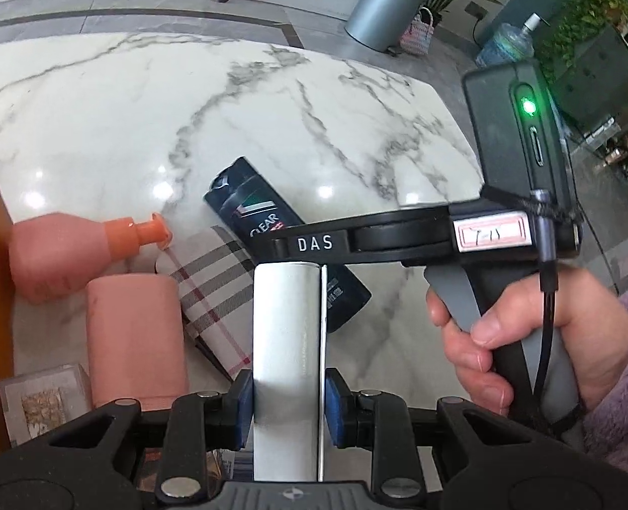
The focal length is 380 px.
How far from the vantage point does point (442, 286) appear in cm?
18.7

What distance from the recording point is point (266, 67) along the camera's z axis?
1.265ft

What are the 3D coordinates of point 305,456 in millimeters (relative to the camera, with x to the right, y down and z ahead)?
(-2, 72, 121)

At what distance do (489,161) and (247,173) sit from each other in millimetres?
166

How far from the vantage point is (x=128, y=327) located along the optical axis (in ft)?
0.537

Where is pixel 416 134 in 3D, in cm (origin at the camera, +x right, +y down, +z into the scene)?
(13.0, -15.5, 44.7)

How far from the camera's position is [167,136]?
0.281m

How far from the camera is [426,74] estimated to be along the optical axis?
1.737m

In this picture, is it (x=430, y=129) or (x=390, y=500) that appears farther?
(x=430, y=129)

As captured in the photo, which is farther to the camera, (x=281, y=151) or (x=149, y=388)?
(x=281, y=151)

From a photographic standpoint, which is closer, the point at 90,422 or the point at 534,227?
the point at 90,422

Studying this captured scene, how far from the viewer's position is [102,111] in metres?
0.269

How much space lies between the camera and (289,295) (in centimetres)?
12.7

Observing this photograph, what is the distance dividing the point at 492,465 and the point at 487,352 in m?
0.126

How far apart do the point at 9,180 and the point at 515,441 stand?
32.2 cm

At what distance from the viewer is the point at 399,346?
278mm

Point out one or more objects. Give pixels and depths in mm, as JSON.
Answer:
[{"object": "white box", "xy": [286, 335], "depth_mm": 125}]

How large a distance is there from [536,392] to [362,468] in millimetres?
128
